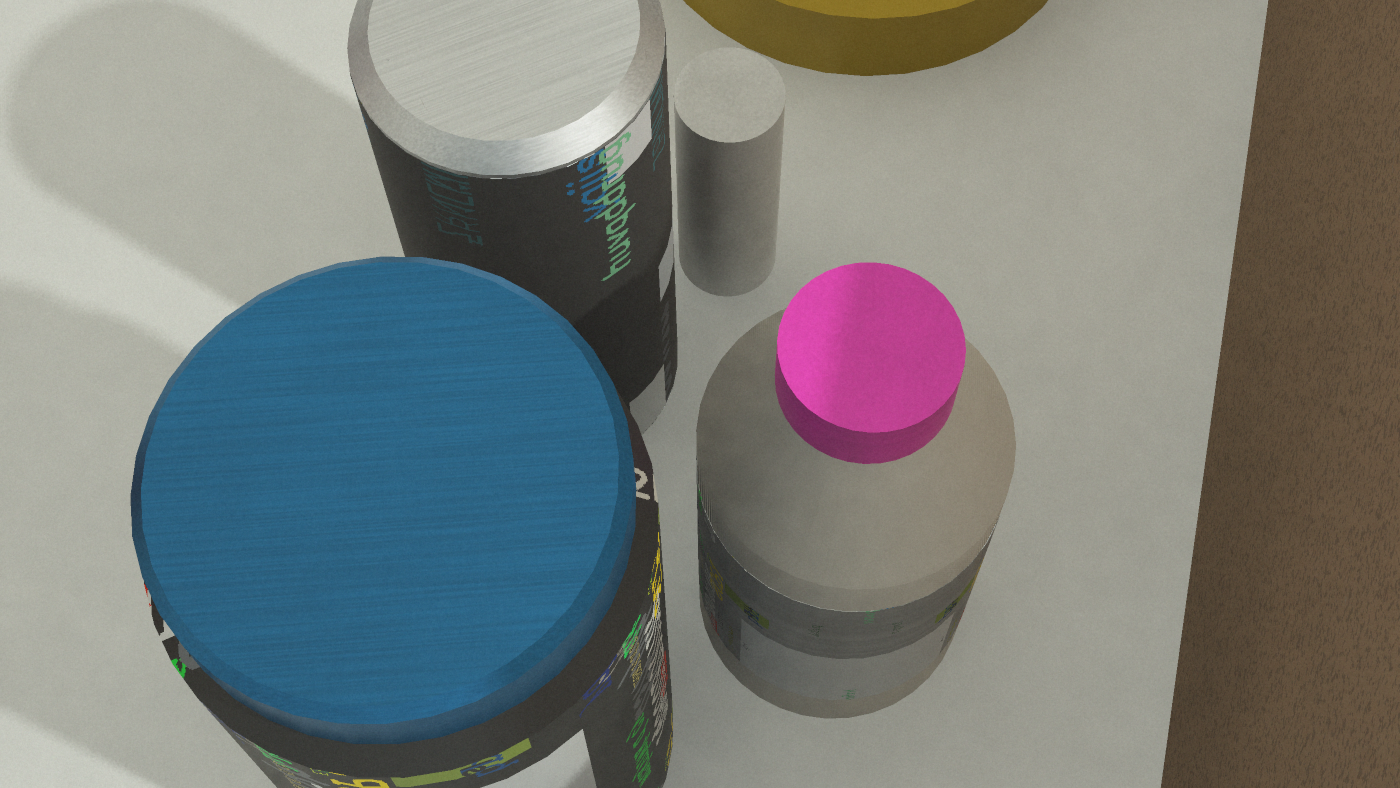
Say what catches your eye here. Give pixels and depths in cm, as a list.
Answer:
- cylinder (728, 168): 40.2 cm
- jar (409, 538): 27.4 cm

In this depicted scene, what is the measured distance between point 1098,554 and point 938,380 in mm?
133

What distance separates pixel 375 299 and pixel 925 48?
219mm

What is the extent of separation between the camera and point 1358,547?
286 mm

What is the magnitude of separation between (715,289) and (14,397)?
16.0 centimetres

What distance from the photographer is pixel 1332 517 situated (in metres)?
0.306

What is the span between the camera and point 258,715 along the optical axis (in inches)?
11.08

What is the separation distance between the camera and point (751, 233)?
430 mm

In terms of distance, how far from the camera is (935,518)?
33.2 cm

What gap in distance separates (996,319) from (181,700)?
19.8cm

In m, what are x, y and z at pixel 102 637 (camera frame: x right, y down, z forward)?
(-0.128, 0.052, 0.422)

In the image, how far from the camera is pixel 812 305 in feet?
1.039

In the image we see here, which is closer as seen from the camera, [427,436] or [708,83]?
[427,436]

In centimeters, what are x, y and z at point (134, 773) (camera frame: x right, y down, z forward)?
(-11.8, 7.9, 41.0)

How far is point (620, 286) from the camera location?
0.368 metres

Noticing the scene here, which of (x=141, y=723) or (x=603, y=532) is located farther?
(x=141, y=723)

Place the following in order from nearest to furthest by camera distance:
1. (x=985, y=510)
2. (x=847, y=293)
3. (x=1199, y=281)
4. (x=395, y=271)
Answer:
1. (x=395, y=271)
2. (x=847, y=293)
3. (x=985, y=510)
4. (x=1199, y=281)

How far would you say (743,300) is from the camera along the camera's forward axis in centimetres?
45.4
